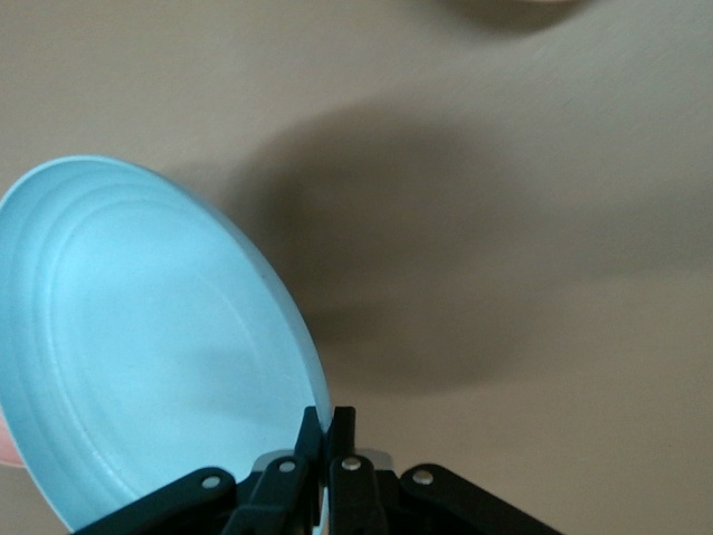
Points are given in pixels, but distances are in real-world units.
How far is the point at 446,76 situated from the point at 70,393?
0.266 meters

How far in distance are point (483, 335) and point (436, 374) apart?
0.152 feet

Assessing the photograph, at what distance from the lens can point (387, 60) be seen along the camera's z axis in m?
0.246

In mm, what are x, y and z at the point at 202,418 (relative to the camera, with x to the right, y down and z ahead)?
(-74, 72, 207)

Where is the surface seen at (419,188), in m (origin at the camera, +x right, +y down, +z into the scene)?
(0.039, -0.049, 0.268)

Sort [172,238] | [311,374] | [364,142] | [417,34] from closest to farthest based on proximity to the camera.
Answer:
1. [311,374]
2. [172,238]
3. [417,34]
4. [364,142]

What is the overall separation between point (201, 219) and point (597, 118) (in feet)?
0.696

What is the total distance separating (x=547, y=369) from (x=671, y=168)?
143mm

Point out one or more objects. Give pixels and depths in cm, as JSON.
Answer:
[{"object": "light blue plate", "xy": [144, 346], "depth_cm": 20.7}]

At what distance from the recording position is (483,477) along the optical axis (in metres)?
0.336

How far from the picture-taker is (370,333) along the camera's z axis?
311 millimetres

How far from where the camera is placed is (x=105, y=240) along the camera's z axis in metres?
0.193

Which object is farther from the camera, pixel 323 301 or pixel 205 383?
pixel 323 301

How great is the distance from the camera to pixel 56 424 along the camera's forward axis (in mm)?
224

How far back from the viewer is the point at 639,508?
0.314 metres

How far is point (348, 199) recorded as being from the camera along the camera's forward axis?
280 millimetres

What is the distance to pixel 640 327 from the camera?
10.56 inches

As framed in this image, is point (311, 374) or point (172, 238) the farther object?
point (172, 238)
